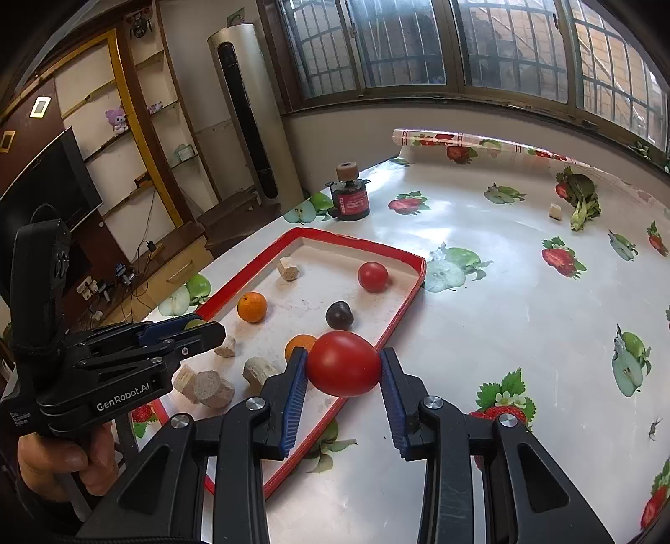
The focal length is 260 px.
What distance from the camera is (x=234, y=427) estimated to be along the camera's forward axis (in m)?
0.07

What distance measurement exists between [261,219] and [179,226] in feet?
3.67

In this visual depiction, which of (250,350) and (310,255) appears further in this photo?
(310,255)

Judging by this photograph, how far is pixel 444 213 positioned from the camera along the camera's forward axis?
0.38 m

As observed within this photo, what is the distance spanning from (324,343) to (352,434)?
0.11 meters

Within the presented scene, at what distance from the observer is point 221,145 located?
5.687 ft

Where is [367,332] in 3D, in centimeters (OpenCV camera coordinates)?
(2.5, 4.3, 24.7)

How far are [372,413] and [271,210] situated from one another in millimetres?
1182

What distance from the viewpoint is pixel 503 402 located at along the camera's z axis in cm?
16.6

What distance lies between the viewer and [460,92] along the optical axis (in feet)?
3.12

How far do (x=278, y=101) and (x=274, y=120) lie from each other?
0.770 ft

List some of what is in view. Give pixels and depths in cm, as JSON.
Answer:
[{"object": "tablecloth", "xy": [503, 301], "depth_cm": 23.6}, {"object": "red tomato", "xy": [344, 363], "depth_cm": 10.5}]

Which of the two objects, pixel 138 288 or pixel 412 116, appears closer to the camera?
pixel 412 116

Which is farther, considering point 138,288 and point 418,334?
point 138,288

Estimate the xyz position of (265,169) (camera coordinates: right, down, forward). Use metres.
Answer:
(-0.574, -0.894, 1.732)

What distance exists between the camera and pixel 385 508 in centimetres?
13.2

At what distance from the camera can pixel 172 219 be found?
1.67 meters

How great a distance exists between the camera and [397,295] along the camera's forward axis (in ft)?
0.90
